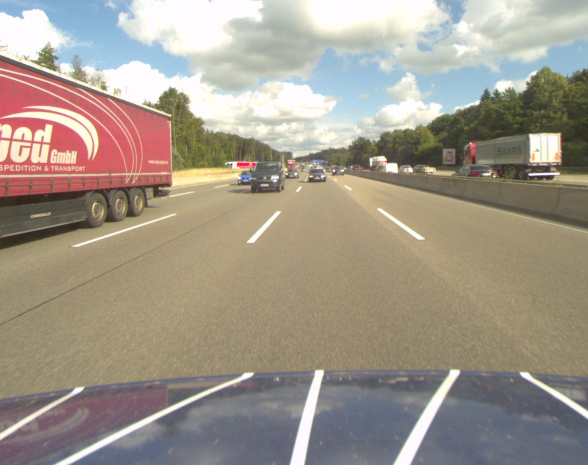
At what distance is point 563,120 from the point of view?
5525 cm

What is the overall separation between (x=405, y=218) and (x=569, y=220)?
423 cm

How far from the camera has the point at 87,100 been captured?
10.8 m

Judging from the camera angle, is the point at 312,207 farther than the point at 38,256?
Yes

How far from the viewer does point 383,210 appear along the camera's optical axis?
46.9ft

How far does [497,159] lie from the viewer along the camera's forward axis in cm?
3508

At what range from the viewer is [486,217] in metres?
11.7

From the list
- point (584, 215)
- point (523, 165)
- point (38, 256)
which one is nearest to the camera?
point (38, 256)

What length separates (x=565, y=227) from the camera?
31.1ft

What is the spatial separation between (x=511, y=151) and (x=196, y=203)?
27.0 meters

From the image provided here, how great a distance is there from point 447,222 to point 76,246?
30.6 feet

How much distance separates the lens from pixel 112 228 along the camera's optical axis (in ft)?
41.0

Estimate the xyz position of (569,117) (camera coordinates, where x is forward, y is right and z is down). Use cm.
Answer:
(5635, 4210, -1746)

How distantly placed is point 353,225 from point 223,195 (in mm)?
14868

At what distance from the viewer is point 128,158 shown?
43.5ft

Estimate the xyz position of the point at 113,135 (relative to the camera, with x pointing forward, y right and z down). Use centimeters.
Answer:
(1226, -544, -303)

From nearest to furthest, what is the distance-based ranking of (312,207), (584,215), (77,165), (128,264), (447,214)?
(128,264)
(584,215)
(77,165)
(447,214)
(312,207)

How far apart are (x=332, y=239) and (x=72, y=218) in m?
6.60

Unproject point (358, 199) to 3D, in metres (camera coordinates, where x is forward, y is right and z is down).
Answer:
(18.77, 3.12, -1.62)

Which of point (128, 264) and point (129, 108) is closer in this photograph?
point (128, 264)

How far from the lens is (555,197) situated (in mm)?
10630

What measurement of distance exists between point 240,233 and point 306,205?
7.05 metres

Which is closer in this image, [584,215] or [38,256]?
[38,256]
